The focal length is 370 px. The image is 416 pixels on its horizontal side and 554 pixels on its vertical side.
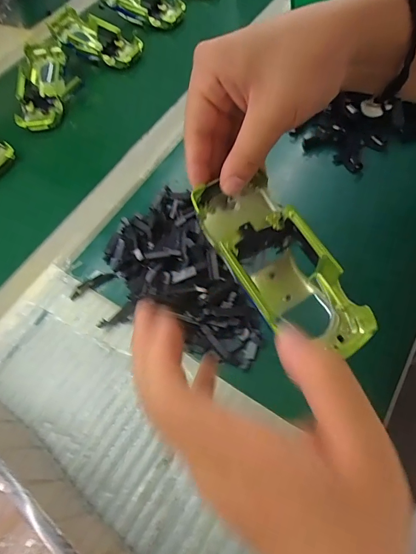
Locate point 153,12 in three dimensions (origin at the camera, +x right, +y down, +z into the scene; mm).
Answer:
(-85, -414, 580)

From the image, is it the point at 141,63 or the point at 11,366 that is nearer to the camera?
the point at 11,366

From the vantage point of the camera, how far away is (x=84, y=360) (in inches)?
12.18

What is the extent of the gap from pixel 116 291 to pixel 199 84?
0.641 feet

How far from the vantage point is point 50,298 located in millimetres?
345

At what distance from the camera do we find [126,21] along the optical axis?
0.577 metres

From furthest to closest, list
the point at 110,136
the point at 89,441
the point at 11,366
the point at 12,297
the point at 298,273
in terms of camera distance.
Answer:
the point at 110,136, the point at 12,297, the point at 11,366, the point at 89,441, the point at 298,273

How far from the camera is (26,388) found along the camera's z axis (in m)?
0.305

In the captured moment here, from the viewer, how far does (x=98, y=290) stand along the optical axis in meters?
0.342

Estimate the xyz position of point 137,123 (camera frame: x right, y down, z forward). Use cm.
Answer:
(-10.1, -22.2, 53.9)

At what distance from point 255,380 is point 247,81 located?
0.202 metres

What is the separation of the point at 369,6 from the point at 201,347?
0.242 m

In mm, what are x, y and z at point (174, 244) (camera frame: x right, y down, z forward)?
(-30, -29, 340)

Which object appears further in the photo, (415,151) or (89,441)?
(415,151)

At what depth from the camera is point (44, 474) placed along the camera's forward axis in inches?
9.76

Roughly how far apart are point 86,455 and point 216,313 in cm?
13.7

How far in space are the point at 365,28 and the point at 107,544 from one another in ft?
1.083

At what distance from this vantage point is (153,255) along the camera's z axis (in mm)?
336

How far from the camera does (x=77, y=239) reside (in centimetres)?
37.4

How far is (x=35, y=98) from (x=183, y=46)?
22.4cm

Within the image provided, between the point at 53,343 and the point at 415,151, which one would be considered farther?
the point at 415,151

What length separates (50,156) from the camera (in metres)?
0.519

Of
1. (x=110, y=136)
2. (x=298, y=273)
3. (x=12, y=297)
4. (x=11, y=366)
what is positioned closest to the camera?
(x=298, y=273)
